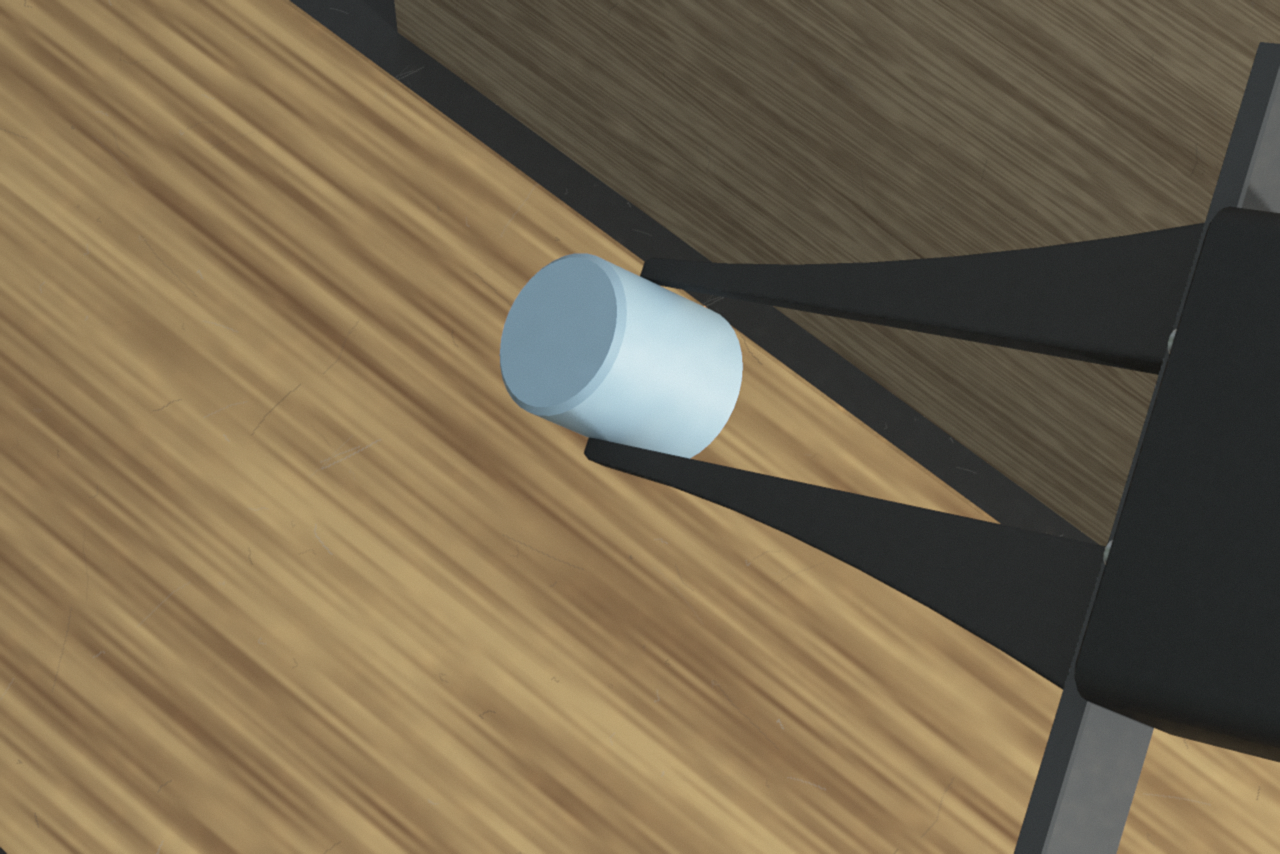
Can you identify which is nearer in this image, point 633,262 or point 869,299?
point 869,299

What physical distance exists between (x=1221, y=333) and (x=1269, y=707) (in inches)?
2.37

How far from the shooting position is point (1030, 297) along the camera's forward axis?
629mm

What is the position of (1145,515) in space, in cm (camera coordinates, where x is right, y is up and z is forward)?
(7.6, -1.3, 58.7)

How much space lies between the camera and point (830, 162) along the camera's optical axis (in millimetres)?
1561

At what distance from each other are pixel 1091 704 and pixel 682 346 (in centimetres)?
12.3

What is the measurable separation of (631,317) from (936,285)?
59 mm

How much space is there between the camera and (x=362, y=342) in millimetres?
934

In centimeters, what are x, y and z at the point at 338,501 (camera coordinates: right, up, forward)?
(-7.1, -1.7, 91.3)

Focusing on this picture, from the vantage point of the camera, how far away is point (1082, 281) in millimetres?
622

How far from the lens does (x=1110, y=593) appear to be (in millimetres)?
587

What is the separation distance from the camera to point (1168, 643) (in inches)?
22.74

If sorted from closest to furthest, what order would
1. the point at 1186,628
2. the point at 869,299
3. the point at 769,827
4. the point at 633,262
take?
the point at 1186,628
the point at 869,299
the point at 769,827
the point at 633,262

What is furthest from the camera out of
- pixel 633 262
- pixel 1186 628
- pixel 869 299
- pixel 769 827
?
pixel 633 262

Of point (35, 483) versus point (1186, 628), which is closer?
point (1186, 628)

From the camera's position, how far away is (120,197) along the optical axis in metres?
0.955

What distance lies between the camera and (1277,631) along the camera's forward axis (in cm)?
56.5

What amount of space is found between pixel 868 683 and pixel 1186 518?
312 mm

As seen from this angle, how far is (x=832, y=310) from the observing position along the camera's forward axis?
0.661m

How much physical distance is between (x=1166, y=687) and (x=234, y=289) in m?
0.413

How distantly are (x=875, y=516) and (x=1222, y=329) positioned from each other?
0.077m

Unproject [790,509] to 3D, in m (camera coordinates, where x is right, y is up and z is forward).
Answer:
(0.025, -0.014, 0.652)
